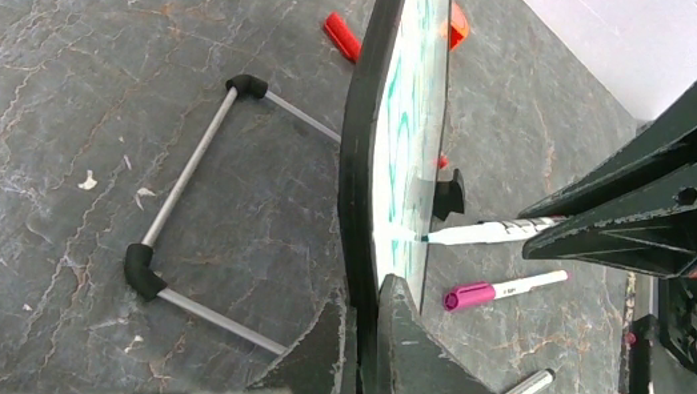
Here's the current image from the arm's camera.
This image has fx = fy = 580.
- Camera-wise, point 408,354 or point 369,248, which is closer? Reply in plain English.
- Should be point 408,354.
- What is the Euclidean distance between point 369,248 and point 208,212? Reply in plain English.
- Best guess: 19.3 centimeters.
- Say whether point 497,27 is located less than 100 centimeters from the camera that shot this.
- yes
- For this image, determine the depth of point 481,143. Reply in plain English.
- I'd estimate 48.2 centimeters.
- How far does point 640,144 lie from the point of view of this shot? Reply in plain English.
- About 26.0 centimeters from the camera.
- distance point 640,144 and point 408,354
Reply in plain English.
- Straight line: 21.5 centimeters.
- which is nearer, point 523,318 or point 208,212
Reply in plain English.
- Point 208,212 is the nearer one.
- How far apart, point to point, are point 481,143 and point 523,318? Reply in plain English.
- About 15.8 centimeters apart.
